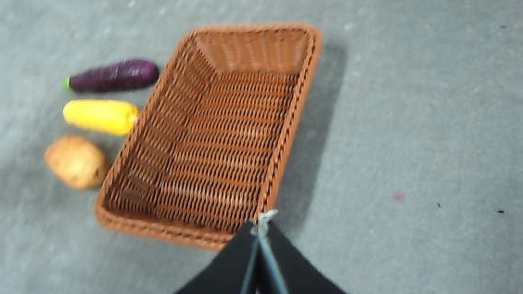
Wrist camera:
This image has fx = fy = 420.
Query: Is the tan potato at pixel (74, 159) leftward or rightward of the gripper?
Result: left
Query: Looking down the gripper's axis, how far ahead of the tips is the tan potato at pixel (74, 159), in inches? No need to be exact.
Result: approx. 14 in
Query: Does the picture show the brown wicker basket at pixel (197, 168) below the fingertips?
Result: no
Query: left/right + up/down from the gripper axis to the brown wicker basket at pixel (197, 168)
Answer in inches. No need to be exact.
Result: 3 in to the left; 5 in down
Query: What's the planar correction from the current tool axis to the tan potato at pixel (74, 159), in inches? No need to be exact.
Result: 9 in to the left; 5 in down
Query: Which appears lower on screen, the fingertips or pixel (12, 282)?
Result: pixel (12, 282)
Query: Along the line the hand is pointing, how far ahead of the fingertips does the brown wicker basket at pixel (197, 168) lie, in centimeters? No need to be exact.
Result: approx. 35 cm
